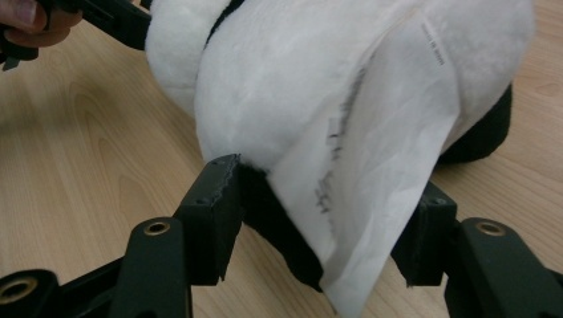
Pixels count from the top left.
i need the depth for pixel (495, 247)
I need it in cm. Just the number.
6
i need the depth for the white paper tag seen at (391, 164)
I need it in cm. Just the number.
7
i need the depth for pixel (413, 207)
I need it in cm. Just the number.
7
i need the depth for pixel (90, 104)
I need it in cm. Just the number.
31
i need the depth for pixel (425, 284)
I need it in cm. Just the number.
8
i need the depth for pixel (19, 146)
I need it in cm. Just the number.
30
